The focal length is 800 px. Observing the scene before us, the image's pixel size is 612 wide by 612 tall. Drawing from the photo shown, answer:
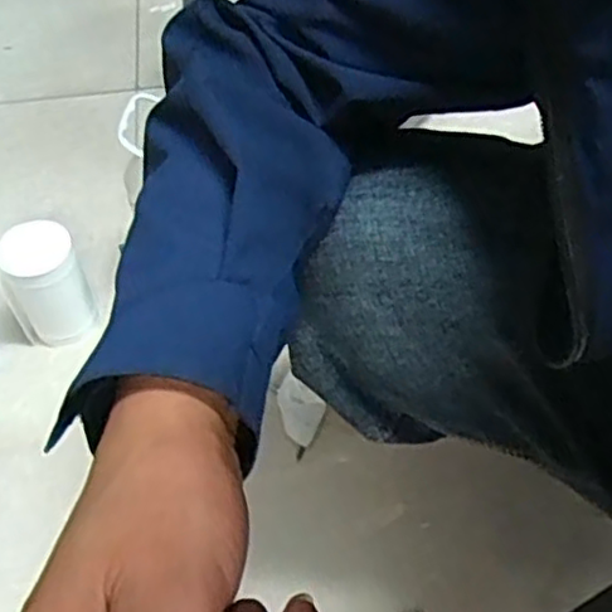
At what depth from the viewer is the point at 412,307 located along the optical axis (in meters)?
0.37

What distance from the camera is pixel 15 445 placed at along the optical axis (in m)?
0.76

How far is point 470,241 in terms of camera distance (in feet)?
1.22

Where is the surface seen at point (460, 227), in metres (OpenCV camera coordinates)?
(0.071, -0.037, 0.372)

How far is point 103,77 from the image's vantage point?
104.8 centimetres

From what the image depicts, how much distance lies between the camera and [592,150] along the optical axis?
249mm

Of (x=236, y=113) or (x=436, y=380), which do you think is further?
(x=436, y=380)

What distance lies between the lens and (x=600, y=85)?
9.35 inches

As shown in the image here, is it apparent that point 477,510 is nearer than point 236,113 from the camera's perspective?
No

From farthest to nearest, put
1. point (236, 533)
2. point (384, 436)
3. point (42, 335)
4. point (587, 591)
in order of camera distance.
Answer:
point (42, 335)
point (587, 591)
point (384, 436)
point (236, 533)

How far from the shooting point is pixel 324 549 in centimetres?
69.7

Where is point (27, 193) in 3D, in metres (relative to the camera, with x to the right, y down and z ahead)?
(-0.333, -0.134, 0.931)

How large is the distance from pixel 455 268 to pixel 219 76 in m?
0.14

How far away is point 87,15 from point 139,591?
3.499ft

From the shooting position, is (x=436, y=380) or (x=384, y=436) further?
(x=384, y=436)

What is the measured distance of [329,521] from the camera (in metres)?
0.71

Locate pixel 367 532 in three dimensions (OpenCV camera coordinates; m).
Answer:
(0.052, 0.194, 0.708)

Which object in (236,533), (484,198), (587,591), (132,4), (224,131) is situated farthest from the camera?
(132,4)

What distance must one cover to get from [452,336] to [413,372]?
1.10 inches

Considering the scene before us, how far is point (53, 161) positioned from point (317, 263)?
0.70 metres

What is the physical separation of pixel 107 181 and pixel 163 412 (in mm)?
727

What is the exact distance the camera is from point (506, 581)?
68.0 centimetres

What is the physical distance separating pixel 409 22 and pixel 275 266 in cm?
11.6
